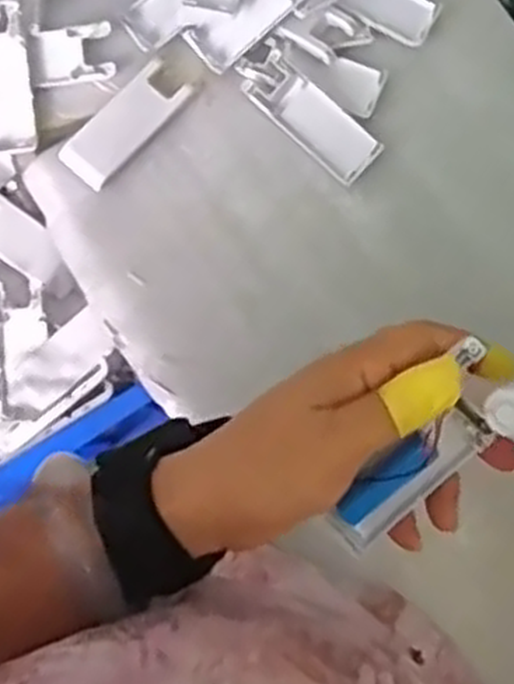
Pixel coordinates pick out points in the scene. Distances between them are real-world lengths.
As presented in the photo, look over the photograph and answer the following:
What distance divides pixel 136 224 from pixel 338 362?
1.019 ft

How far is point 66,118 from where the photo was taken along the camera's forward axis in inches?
24.94

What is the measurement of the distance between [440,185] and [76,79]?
0.891 feet

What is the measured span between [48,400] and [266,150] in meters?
0.24

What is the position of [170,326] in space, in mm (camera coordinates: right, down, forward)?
(-60, -14, 637)

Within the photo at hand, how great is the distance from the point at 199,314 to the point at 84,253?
91mm

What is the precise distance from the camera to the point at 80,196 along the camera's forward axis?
2.060 ft

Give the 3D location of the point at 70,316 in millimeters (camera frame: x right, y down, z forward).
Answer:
(-135, -22, 673)

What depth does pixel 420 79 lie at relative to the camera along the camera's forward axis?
61.5 cm

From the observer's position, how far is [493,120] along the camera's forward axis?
0.62 meters

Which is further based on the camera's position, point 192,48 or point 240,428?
point 192,48

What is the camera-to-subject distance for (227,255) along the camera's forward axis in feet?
2.08

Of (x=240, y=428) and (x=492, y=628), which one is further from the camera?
(x=492, y=628)

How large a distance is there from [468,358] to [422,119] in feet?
1.00

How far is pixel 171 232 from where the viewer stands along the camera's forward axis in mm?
635

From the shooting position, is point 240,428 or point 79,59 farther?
point 79,59

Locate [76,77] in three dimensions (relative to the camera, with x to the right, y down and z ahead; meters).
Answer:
(-0.128, -0.190, 0.625)

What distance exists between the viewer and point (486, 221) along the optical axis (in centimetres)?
62.5

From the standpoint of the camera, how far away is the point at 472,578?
0.59 m

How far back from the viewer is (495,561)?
1.943 feet

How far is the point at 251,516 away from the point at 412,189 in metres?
0.34
